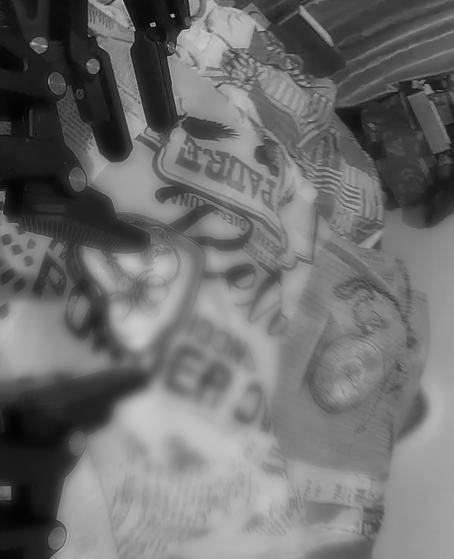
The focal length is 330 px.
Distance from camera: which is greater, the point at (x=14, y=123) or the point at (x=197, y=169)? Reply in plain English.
Probably the point at (x=197, y=169).
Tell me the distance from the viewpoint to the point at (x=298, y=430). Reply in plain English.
Roughly 0.447 m from the viewpoint.
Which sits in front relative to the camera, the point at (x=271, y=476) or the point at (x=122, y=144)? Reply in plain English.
The point at (x=122, y=144) is nearer.
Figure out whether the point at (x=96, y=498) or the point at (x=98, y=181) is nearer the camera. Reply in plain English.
The point at (x=96, y=498).
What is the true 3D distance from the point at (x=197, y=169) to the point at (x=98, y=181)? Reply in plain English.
The distance is about 0.098 m.
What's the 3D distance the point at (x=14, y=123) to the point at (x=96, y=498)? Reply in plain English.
Straight line: 0.212 m.
